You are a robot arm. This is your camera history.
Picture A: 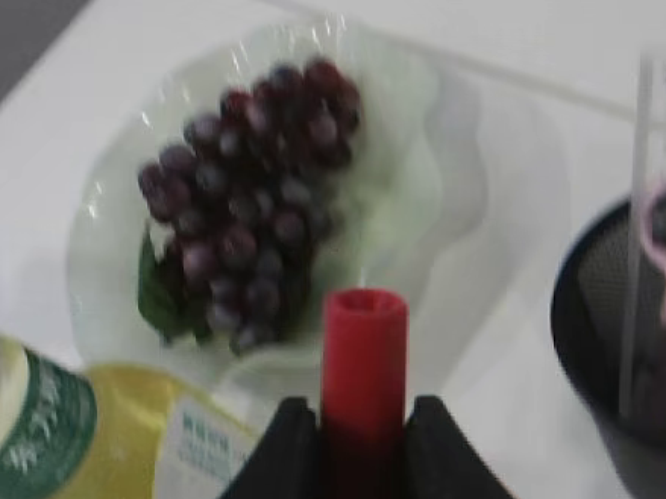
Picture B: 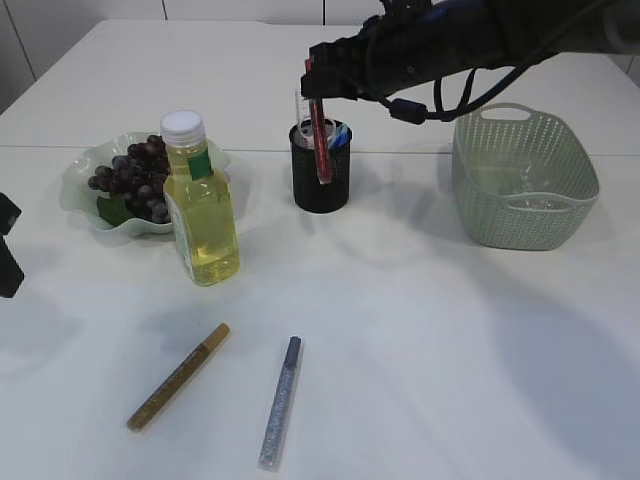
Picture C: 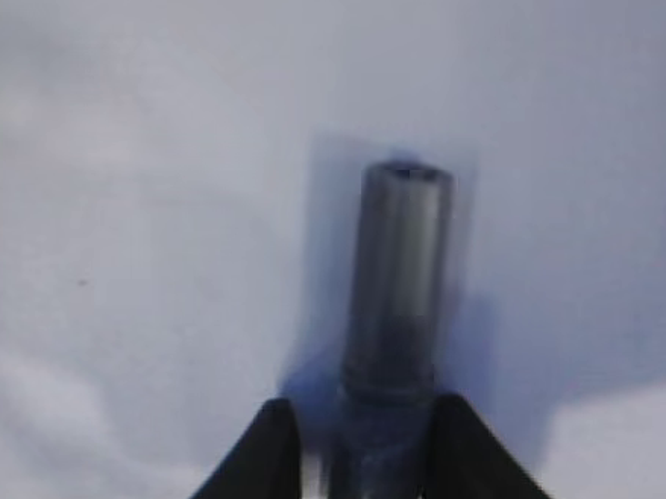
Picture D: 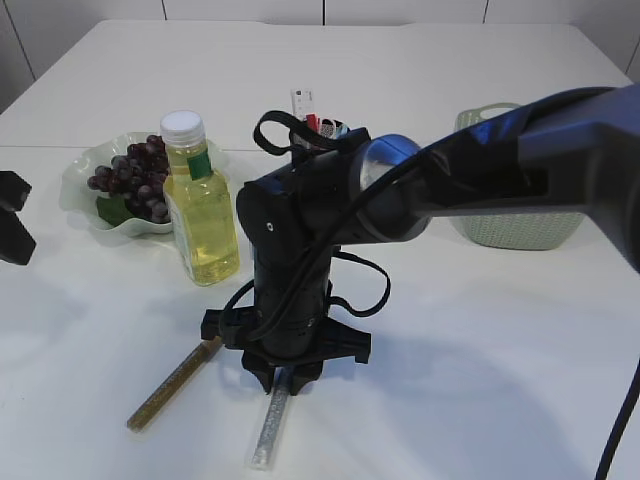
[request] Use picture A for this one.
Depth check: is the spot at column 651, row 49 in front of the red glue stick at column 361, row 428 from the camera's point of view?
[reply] Nope
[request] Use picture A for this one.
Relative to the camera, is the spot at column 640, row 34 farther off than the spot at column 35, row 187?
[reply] Nope
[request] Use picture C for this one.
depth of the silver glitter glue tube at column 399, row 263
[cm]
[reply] The silver glitter glue tube at column 399, row 263 sits 10.0cm from the camera.
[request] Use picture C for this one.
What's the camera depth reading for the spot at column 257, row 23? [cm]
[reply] Measured from the camera, the spot at column 257, row 23 is 10.2cm away.
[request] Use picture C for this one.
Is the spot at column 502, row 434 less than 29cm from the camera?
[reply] Yep
